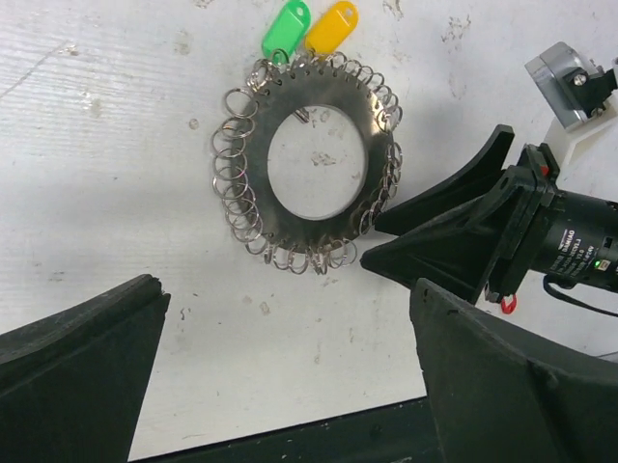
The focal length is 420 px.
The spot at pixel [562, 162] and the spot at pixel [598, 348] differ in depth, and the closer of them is the spot at pixel [562, 162].
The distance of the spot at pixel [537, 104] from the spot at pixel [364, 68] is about 21.9 centimeters.
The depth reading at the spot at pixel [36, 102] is 22.9 centimeters.
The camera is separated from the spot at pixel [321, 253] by 33.5 centimeters.
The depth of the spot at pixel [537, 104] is 43.4 centimeters.
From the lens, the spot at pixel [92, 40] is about 23.7 centimeters away.
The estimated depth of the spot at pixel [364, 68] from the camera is 32.8 centimeters.
